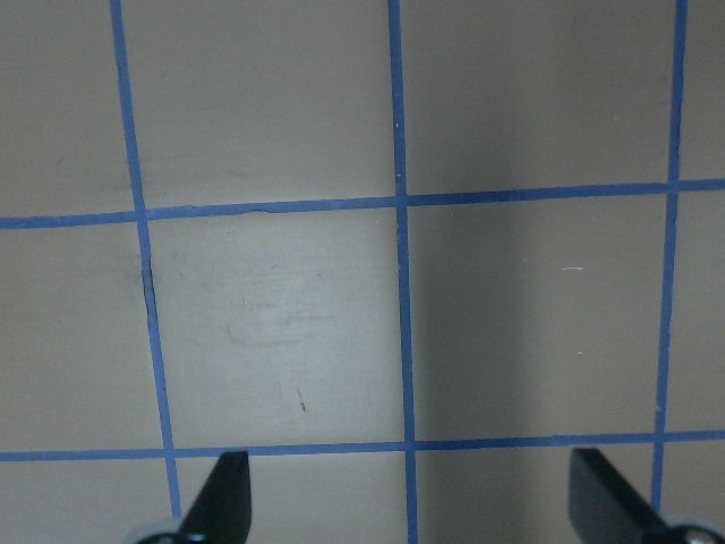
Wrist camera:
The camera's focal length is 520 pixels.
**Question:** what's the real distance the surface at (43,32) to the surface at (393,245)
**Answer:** About 362 mm.

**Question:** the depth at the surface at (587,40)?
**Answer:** About 445 mm.

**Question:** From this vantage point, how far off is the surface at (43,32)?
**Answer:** About 459 mm.

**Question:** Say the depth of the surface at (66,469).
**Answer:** About 531 mm.

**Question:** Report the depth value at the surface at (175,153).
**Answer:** About 473 mm.

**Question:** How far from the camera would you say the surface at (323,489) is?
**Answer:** About 525 mm.

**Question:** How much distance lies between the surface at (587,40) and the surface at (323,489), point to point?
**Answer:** About 482 mm.

